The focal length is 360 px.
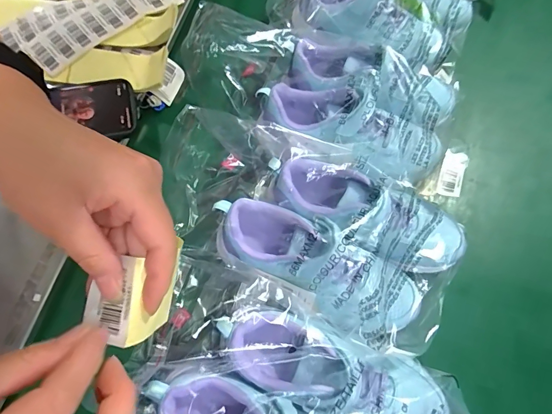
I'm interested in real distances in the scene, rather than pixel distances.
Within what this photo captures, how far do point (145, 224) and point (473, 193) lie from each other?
0.450 metres

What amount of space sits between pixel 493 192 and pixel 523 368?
22.0 centimetres

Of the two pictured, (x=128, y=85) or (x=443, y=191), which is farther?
(x=128, y=85)

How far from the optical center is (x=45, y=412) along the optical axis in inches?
6.07

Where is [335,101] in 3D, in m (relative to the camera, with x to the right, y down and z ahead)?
(0.076, -0.134, 0.456)

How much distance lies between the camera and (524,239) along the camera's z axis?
463 millimetres

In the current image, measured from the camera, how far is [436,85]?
48.1 cm

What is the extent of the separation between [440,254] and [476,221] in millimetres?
112

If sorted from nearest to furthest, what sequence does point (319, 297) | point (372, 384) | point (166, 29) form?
1. point (372, 384)
2. point (319, 297)
3. point (166, 29)

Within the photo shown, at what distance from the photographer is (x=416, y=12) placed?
1.718ft

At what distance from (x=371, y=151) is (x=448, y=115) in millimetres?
130

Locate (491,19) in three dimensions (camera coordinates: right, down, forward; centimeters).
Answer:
(37.4, -32.4, 62.3)

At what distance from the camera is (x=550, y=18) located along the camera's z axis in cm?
63.5

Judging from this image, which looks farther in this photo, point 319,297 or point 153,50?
point 153,50

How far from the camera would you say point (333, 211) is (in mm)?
396

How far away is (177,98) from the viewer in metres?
0.500

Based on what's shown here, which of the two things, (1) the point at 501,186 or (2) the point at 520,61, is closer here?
(1) the point at 501,186

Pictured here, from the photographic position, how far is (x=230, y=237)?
375mm

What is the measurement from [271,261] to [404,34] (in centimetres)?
38.1

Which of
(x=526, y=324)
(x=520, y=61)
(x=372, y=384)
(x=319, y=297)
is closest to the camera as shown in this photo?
(x=372, y=384)

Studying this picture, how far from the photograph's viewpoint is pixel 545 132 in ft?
1.721

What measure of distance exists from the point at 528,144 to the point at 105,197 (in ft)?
1.870

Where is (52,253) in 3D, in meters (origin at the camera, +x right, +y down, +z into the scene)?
(-0.249, 0.052, 0.399)
